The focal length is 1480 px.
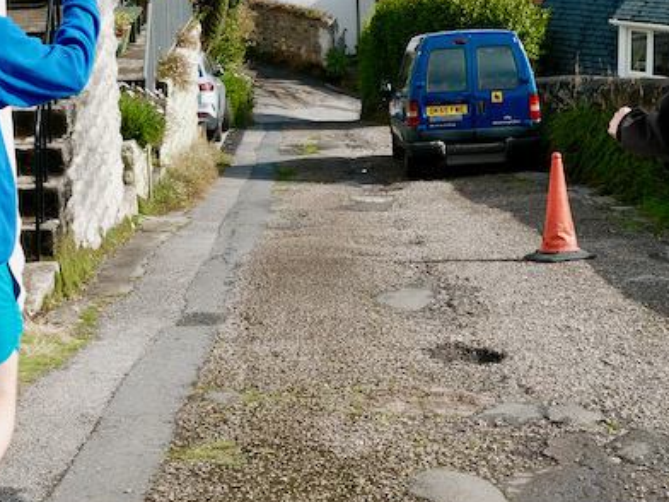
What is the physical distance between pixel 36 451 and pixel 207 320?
245 centimetres

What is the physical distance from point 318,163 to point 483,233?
1138cm

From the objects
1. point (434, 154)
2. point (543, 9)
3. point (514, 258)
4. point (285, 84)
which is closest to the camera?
point (514, 258)

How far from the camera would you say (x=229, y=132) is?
33359 mm

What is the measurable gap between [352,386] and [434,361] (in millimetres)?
630

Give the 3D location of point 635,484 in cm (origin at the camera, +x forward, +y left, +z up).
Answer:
(486, -99, -76)

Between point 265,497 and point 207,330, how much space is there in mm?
2644

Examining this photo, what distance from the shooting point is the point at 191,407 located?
18.6 ft

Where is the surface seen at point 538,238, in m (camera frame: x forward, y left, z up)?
(11.01, -1.51, 0.09)

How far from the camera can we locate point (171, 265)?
31.6ft

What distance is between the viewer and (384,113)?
38.3m

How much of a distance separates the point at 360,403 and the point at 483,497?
114cm

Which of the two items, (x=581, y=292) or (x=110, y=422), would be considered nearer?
(x=110, y=422)

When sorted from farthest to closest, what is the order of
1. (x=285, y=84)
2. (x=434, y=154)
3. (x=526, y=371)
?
(x=285, y=84)
(x=434, y=154)
(x=526, y=371)

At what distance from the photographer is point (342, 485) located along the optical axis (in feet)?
15.6

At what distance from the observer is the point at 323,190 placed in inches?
682

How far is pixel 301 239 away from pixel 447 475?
6.38 m

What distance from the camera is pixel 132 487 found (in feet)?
15.5

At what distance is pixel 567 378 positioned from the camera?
615 cm

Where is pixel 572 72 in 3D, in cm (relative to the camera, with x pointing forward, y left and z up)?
(3789, -603, 451)

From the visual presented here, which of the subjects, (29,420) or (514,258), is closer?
(29,420)

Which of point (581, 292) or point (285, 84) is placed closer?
point (581, 292)

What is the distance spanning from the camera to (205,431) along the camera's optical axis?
5336 millimetres
